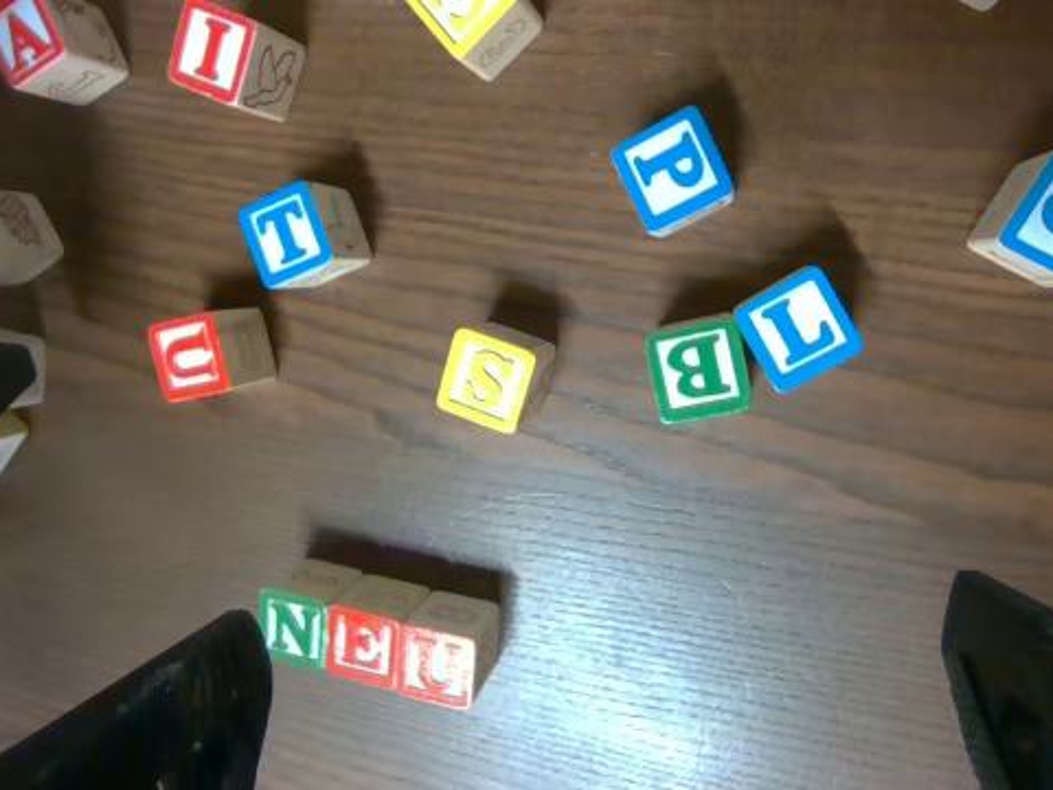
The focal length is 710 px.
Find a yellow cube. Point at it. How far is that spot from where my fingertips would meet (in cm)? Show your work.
Where the fingertips would meet: pixel (582, 653), depth ≈ 9.5 cm
Yellow cube: pixel (499, 358), depth ≈ 24.2 cm
Forward = object depth - fingertip depth = 24.2 - 9.5 = 14.7 cm
Right of the fingertips ≈ -2.9 cm
Down from the fingertips ≈ -4.6 cm
Distance = √(forward² + right² + down²) = √(14.7² + (-2.9)² + (-4.6)²) = 15.7 cm
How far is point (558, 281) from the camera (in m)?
0.264
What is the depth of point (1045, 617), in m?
0.077
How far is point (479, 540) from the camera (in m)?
0.288
